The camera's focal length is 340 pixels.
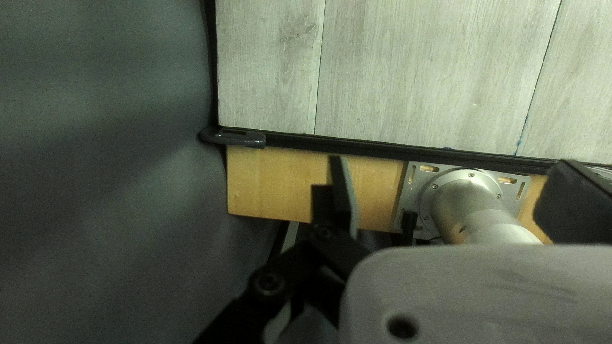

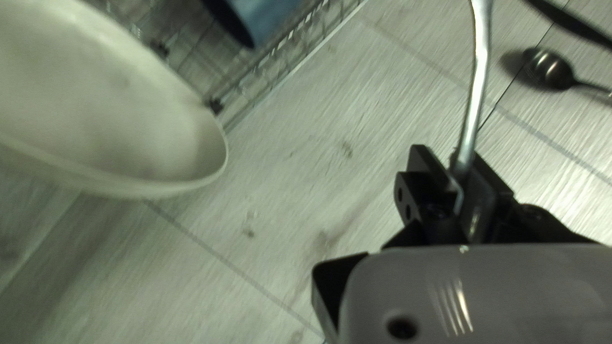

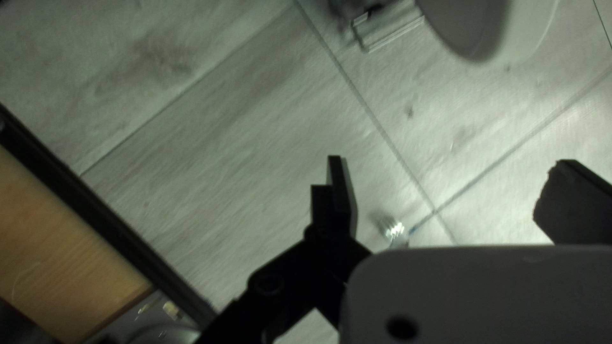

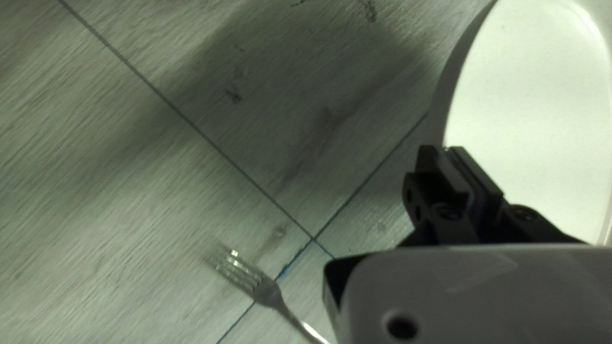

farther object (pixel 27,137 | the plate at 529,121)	Pixel 27,137.
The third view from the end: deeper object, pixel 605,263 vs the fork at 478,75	The fork at 478,75.
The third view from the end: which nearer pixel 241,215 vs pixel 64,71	Pixel 64,71.
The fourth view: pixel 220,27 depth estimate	26.8 cm.
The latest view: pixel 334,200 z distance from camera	29.6 cm.
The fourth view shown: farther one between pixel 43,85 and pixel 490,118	Pixel 43,85.
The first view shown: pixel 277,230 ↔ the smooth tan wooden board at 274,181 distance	29.6 cm.
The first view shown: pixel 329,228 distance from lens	10.8 cm.
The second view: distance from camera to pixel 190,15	38.9 cm.
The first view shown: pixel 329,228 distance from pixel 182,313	42.0 cm.
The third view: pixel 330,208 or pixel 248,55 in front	Pixel 330,208.
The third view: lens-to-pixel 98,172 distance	36.5 cm.
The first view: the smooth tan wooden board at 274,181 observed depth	58.2 cm.
